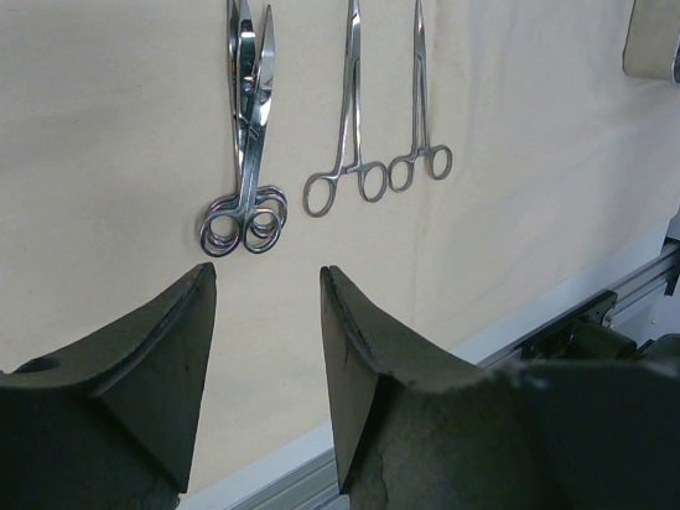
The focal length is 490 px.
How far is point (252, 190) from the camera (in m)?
0.275
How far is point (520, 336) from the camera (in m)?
0.539
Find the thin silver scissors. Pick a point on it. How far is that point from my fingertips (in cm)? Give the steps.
Where the fingertips would meet: pixel (269, 274), depth: about 14.9 cm
Thin silver scissors: pixel (252, 76), depth: about 25.3 cm
Forward = object depth - fingertip depth = 25.3 - 14.9 = 10.4 cm
Right of the fingertips: about -1.3 cm
Down from the fingertips: about -9.1 cm
Total distance = sqrt(forward^2 + right^2 + down^2) = sqrt(10.4^2 + (-1.3)^2 + (-9.1)^2) = 13.9 cm
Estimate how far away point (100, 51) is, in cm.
21.5
